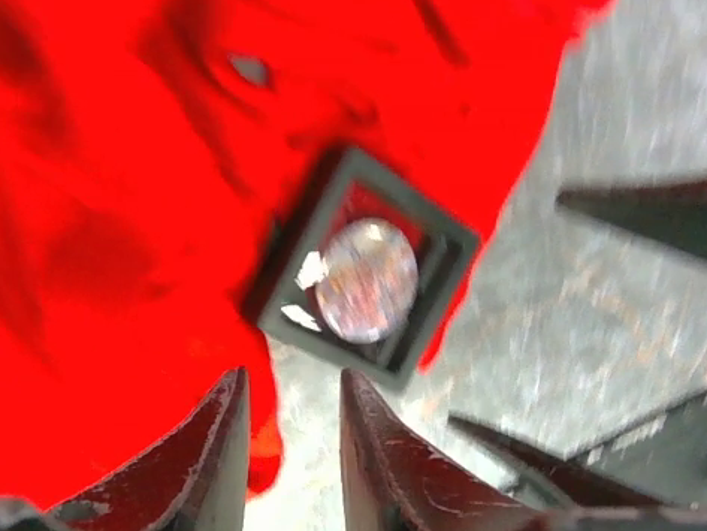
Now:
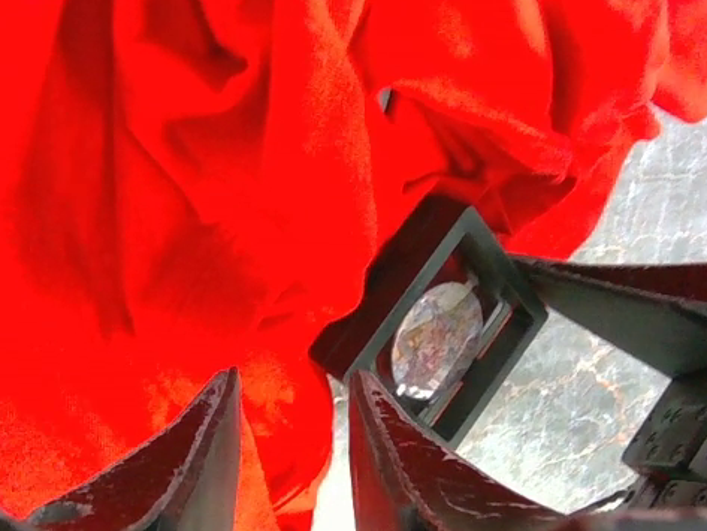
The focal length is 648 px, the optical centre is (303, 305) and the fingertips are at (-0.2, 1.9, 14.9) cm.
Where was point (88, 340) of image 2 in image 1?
[2, 324]
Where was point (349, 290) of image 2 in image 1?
[242, 255]
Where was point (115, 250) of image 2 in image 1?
[12, 244]
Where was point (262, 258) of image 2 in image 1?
[148, 232]
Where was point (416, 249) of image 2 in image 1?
[306, 203]
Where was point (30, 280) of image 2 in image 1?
out of view
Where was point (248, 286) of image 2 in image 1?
[141, 259]
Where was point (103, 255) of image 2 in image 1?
[3, 243]
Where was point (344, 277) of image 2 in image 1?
[233, 245]
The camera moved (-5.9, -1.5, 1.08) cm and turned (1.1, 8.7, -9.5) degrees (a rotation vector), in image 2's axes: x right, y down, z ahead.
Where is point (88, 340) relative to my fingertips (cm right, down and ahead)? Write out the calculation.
Match in image 1: (2, 324)
Lens distortion: small
Without the rotation = (2, 324) rotated by (-1.1, -8.7, 9.5) degrees = (-127, 276)
Shift in x = -127 − 88 = -215 px
Pixels from centre = -127 − 303 = -430 px
Depth = (focal length × move right − pixels from centre × move ahead) / shift = (648 × (-5.9) − (-430) × 1.08) / (-215) = (-3823.2 − (-464.4)) / (-215) = -3358.8 / (-215) = 15.6 cm
Right of the camera = (x − centre x) × depth / focal length = (88 − 303) × 15.6 / 648 = -5.2 cm
Down from the camera = (y − centre y) × depth / focal length = (340 − 305) × 15.6 / 648 = 0.8 cm
Offset = (right, down, depth) − fingertips = (-5.2, 0.8, 15.6) − (-0.2, 1.9, 14.9) = (-5.0, -1.1, 0.7) cm
Between the fingers? maybe
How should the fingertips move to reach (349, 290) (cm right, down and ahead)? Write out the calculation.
Match in image 1: (242, 255)
Lens distortion: small
Without the rotation = (242, 255) rotated by (-1.1, -8.7, 9.5) degrees = (150, 248)
Shift in x = 150 − 349 = -199 px
Pixels from centre = 150 − 303 = -153 px
Depth = (focal length × move right − pixels from centre × move ahead) / shift = (648 × (-5.9) − (-153) × 1.08) / (-199) = (-3823.2 − (-165.24)) / (-199) = -3657.96 / (-199) = 18.4 cm
Right of the camera = (x − centre x) × depth / focal length = (349 − 303) × 18.4 / 648 = 1.3 cm
Down from the camera = (y − centre y) × depth / focal length = (290 − 305) × 18.4 / 648 = -0.4 cm
Offset = (right, down, depth) − fingertips = (1.3, -0.4, 18.4) − (-0.2, 1.9, 14.9) = (1.5, -2.3, 3.5) cm
Between the fingers? no
